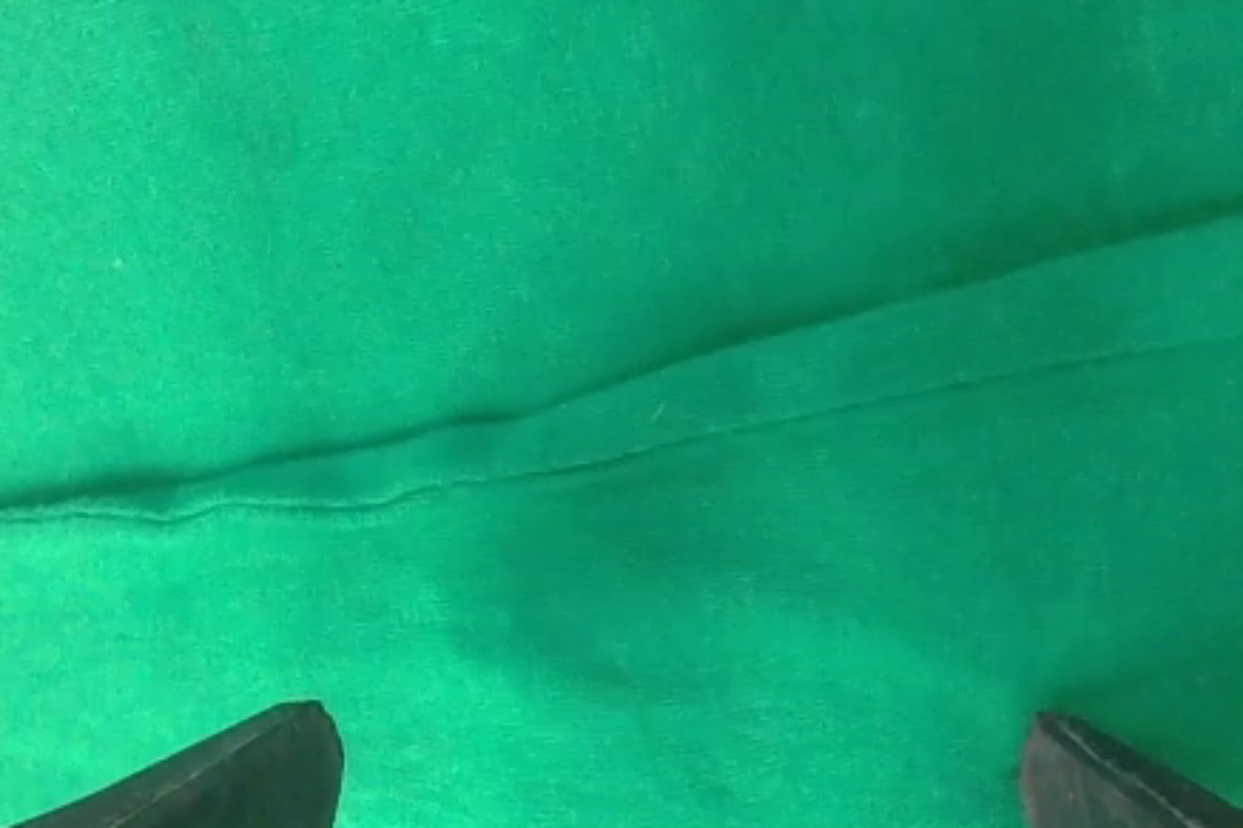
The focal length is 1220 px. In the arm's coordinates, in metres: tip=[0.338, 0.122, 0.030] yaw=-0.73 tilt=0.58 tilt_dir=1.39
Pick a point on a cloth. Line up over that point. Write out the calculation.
Cloth: at (738, 342)
Going straight down, the gripper lands at: (726, 687)
Gap right in the image ~ 0.002 m
Gap up in the image ~ 0.046 m
Image right, in the arm's axes = (cos(yaw), sin(yaw)) = (cos(-0.73), sin(-0.73)) = (0.745, -0.667)
Image up, in the arm's axes = (-sin(yaw), cos(yaw)) = (0.667, 0.745)
Move = gap right * image right + gap up * image up = 0.002 * (0.745, -0.667) + 0.046 * (0.667, 0.745) = (0.032, 0.033) m
Target = tip + move = (0.338, 0.122) + (0.032, 0.033) = (0.370, 0.155) m
Distance to move = sqrt(0.032**2 + 0.033**2) = 0.046 m
Lined up to begin with (within 0.02 m)? 0.046 >= 0.02, so no
